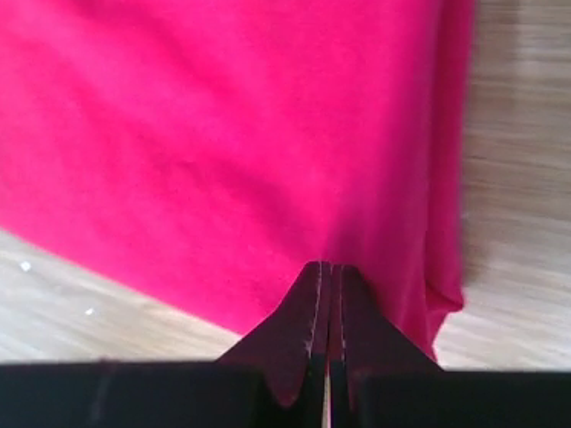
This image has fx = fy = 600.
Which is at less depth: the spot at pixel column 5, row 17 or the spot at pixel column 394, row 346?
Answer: spot at pixel column 394, row 346
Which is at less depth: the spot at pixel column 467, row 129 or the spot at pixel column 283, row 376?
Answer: spot at pixel column 283, row 376
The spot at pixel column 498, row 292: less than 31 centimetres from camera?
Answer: yes
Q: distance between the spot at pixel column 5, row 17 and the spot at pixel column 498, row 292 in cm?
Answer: 17.4
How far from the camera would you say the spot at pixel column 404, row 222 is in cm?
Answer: 14.4
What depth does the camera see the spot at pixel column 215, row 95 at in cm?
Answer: 16.2
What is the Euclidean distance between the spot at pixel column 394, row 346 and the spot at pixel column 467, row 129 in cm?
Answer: 6.6
